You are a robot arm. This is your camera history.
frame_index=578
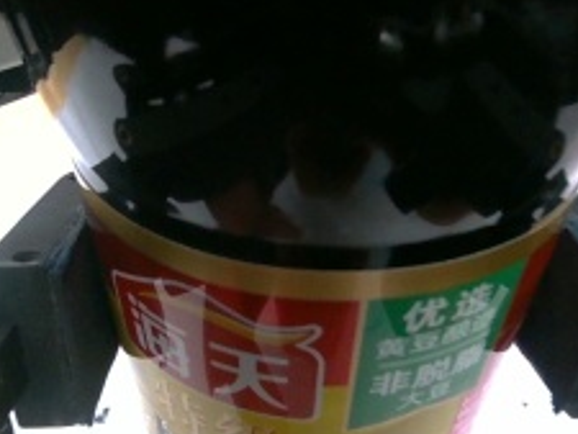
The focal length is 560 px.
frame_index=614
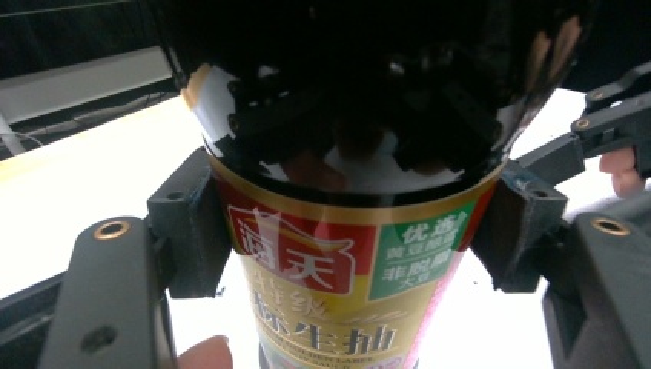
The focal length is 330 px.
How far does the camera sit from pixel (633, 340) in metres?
Maybe 0.048 m.
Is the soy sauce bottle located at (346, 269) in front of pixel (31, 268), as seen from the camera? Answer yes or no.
Yes
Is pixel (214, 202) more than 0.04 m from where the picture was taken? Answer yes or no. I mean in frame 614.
Yes
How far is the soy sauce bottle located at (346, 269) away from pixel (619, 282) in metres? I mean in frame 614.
About 0.049 m.
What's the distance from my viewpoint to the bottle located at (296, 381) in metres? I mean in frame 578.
0.071 m, roughly.
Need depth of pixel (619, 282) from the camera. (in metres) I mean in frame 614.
Close to 0.058 m.
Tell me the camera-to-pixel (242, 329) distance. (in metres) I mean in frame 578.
Maybe 0.067 m.
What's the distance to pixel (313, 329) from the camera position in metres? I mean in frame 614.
Somewhere near 0.086 m.
